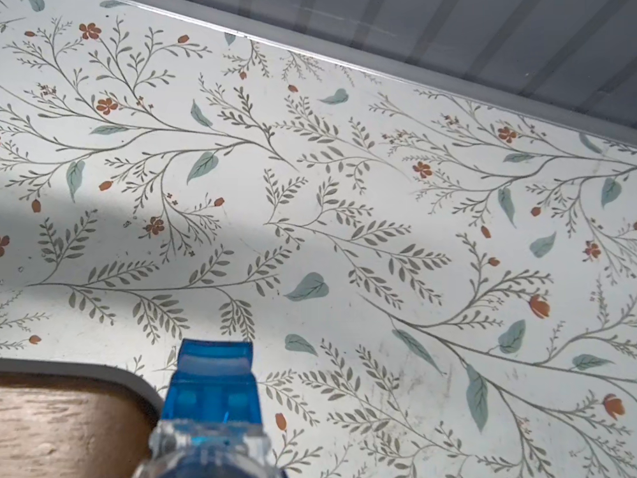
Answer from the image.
1. What distance separates pixel (152, 111) from the camera? Give it in cm. Format: JSON
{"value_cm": 32.8}
2. depth of pixel (542, 174)
Give it in cm. Format: JSON
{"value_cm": 42.4}
3. How much farther from the camera is pixel (375, 27) than pixel (8, 354)? Give it in cm. Format: JSON
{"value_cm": 20.9}
4. Pick the nearer of pixel (572, 272) and pixel (196, 184). Format: JSON
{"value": "pixel (196, 184)"}
5. I want to know how far pixel (248, 18) is from the camera. Give it in cm. Format: JSON
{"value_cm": 42.6}
